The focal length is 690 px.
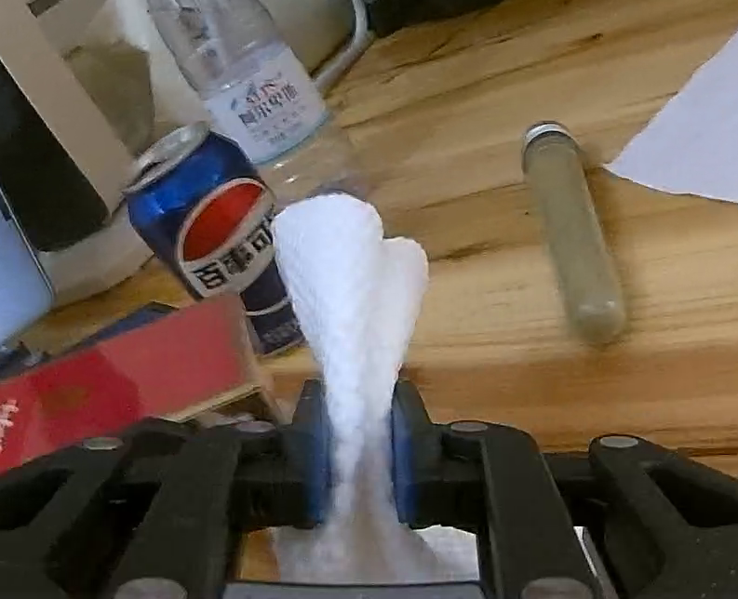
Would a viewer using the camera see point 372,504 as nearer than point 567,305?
Yes

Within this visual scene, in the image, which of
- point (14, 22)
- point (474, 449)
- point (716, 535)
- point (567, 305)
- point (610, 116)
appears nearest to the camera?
point (716, 535)

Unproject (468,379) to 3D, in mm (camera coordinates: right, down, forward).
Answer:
(39, 32, 266)

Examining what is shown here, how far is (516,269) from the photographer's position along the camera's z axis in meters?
0.302

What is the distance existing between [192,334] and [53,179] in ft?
1.525

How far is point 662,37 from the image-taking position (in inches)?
15.19

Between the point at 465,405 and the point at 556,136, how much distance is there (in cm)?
13.9

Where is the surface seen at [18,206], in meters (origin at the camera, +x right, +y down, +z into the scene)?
(-0.322, -0.081, 0.572)

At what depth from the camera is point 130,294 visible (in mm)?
508

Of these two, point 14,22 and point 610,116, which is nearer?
point 610,116

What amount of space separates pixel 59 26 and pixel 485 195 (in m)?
0.602

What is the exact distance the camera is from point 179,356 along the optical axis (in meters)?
0.163

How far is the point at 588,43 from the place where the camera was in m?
0.433

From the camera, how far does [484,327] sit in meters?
0.283

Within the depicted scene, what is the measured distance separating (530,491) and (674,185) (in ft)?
0.806

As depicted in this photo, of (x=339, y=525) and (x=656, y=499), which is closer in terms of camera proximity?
(x=656, y=499)

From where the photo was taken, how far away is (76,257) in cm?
58.1

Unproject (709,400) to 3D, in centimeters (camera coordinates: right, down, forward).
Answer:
(10.8, 3.4, 20.0)

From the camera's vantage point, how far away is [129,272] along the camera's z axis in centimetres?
53.4

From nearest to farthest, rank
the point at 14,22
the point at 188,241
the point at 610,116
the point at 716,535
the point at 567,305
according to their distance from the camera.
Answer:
the point at 716,535 → the point at 567,305 → the point at 188,241 → the point at 610,116 → the point at 14,22

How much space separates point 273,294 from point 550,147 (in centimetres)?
14.7

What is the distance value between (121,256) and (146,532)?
19.86 inches

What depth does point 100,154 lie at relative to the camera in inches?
22.80
